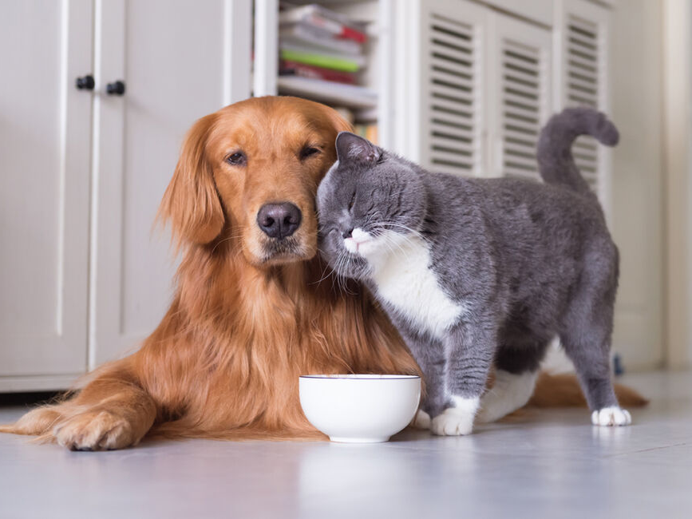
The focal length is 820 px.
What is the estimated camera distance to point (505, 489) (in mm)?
1071

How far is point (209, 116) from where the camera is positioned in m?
1.70

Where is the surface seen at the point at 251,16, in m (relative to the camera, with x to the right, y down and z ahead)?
(-0.33, -0.84, 2.85)

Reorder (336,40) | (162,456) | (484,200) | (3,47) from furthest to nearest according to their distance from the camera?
(336,40)
(3,47)
(484,200)
(162,456)

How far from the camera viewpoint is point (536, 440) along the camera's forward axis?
5.05 ft

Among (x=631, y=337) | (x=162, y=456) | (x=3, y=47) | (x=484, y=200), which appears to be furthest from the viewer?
(x=631, y=337)

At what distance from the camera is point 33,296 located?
7.72 feet

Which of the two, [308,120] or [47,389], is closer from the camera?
[308,120]

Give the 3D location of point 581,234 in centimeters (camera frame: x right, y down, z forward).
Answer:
(49, -5, 171)

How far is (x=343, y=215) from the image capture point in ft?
4.76

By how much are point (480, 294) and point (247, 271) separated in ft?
1.51

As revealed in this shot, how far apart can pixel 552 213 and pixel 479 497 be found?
787mm

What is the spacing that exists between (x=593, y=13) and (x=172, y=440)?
11.4ft

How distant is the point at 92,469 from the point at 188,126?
5.47 feet

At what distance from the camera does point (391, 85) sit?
3.24 m

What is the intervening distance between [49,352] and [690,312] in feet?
12.2

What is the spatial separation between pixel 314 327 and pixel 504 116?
231 centimetres

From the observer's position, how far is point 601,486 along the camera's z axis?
3.60ft

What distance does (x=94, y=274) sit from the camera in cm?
247

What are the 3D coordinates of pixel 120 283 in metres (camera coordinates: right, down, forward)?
(-0.69, 0.08, 2.53)

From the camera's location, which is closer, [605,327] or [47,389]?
[605,327]

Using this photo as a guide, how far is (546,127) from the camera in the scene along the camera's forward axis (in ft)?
6.36
